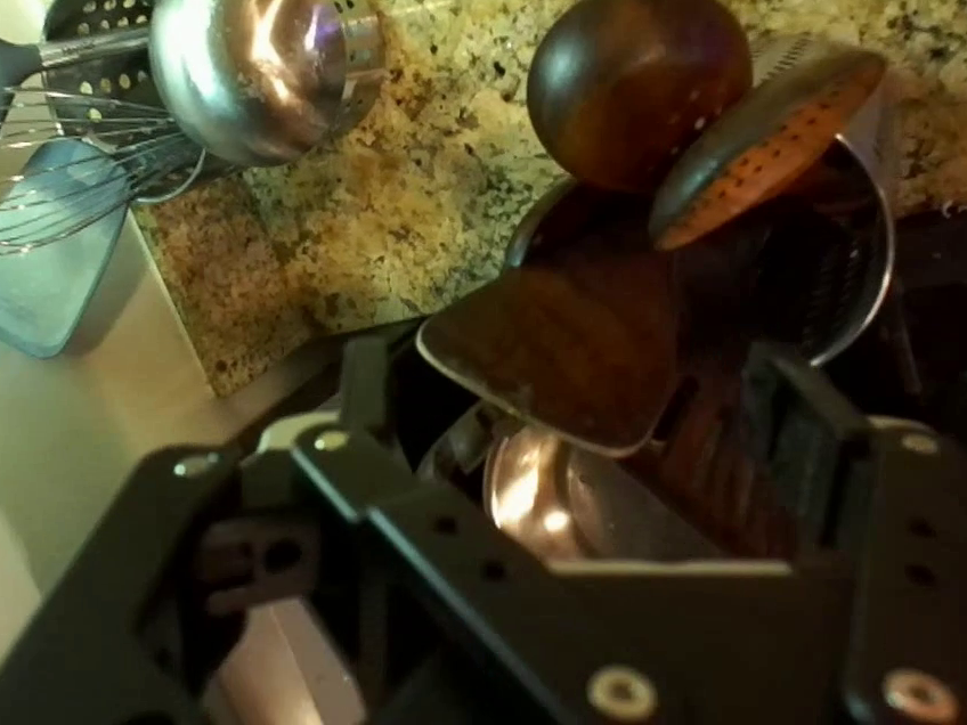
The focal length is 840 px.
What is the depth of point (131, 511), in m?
0.102
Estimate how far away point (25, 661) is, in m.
0.078
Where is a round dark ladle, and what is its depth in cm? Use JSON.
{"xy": [640, 81], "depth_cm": 26.9}
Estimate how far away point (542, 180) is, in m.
0.540
